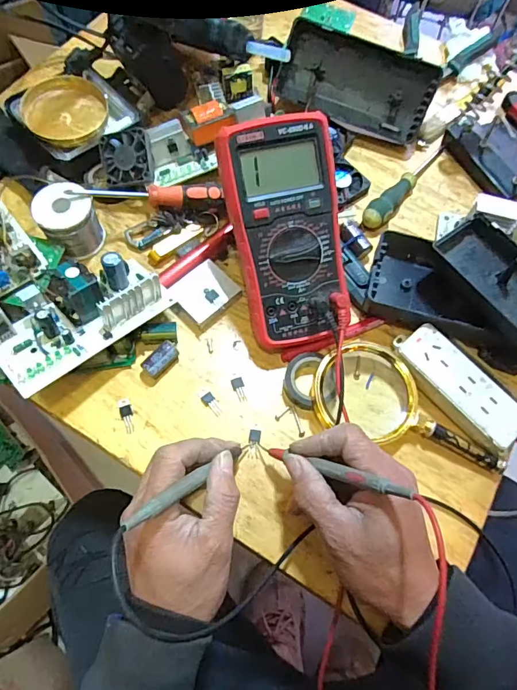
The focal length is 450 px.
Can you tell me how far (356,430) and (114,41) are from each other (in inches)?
17.53

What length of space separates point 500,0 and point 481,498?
116.7 cm

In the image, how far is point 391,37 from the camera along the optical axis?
599 mm

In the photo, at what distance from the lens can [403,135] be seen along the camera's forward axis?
51.6 cm

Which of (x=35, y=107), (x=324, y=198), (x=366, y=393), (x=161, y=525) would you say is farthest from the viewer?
(x=35, y=107)

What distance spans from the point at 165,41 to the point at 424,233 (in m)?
0.329

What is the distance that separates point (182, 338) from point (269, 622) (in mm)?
550

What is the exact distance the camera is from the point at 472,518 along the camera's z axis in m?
0.370

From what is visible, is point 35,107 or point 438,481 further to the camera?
point 35,107

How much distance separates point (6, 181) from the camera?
1.558 feet

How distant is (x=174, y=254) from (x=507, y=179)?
358 mm

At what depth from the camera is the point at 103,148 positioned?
1.475 feet

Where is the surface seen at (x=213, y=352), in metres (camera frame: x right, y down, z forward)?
(-0.042, 0.007, 0.418)

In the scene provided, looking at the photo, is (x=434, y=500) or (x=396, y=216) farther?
(x=396, y=216)

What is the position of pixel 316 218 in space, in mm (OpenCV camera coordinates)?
(48, -104, 373)

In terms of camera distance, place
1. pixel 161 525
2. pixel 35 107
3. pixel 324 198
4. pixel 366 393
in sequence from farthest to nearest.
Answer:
pixel 35 107
pixel 366 393
pixel 324 198
pixel 161 525

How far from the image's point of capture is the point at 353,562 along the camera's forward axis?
29.6 cm

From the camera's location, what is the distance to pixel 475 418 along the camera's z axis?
37.6cm

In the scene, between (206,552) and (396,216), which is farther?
(396,216)

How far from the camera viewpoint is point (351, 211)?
1.595ft

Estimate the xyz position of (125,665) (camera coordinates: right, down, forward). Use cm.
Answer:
(-8.3, 20.0, 28.2)

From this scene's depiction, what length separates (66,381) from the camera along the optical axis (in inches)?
15.72

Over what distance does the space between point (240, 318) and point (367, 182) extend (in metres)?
0.214
